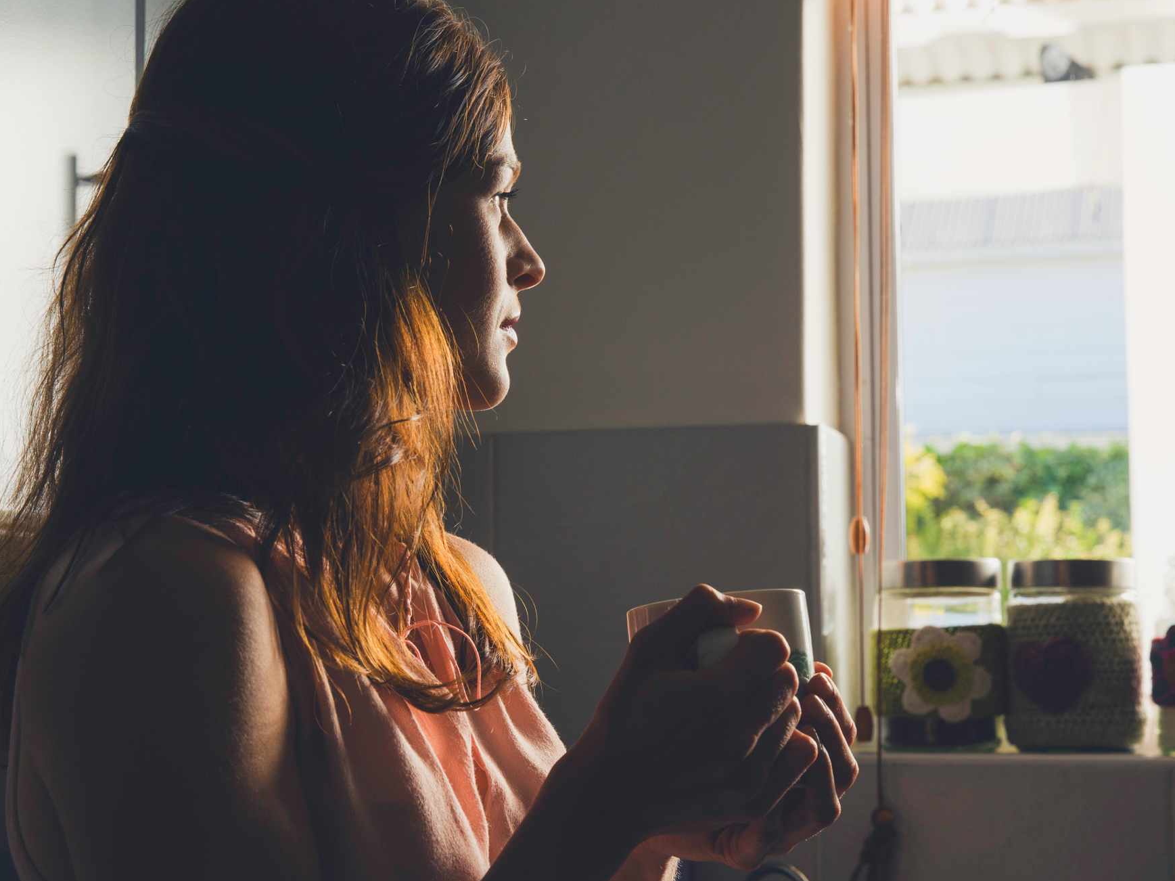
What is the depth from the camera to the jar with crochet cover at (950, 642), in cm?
140.8
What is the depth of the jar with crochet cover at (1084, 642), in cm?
137.0
